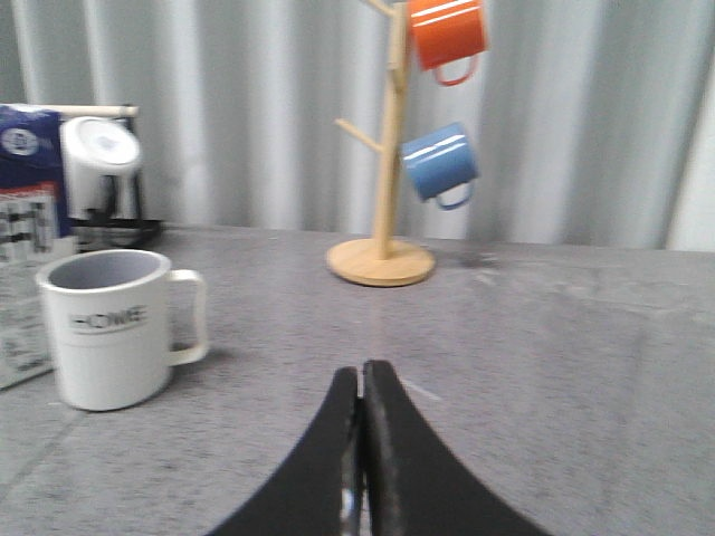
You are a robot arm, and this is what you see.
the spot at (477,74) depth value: 735 millimetres
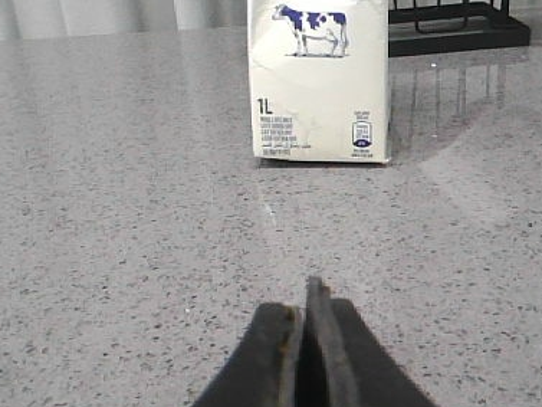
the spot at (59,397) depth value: 237 millimetres
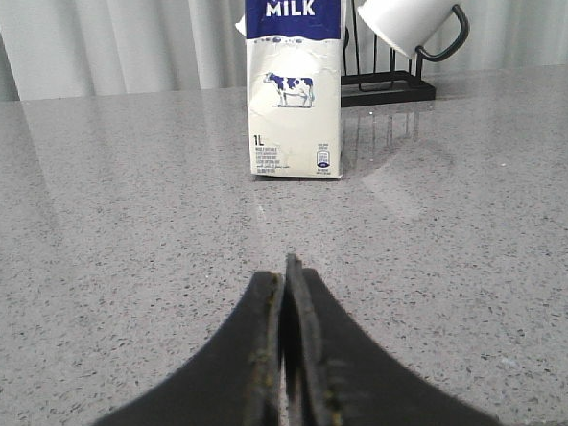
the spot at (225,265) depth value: 284 millimetres
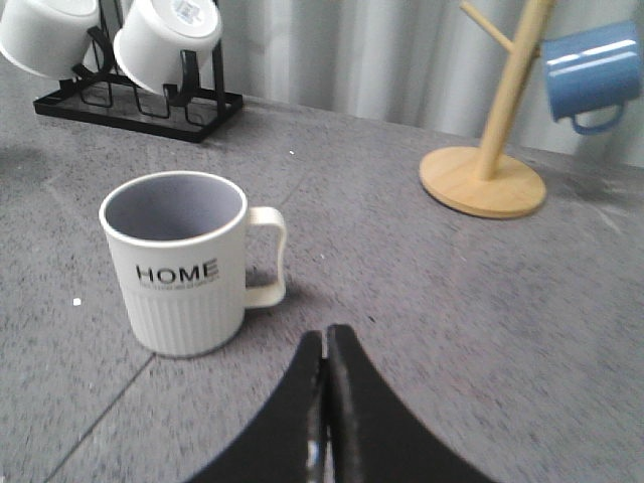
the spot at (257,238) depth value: 428 millimetres
